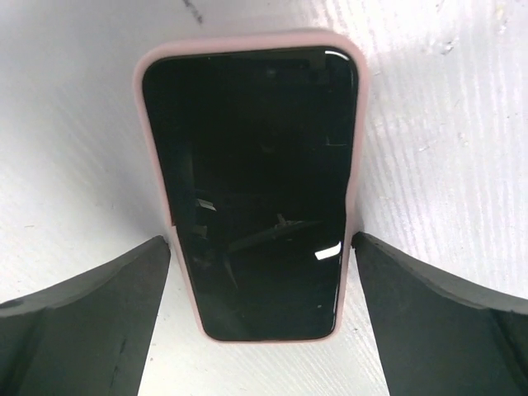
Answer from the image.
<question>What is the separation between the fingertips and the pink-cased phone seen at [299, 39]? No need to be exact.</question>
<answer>0.09 m</answer>
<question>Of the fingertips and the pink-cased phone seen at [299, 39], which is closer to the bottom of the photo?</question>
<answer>the fingertips</answer>
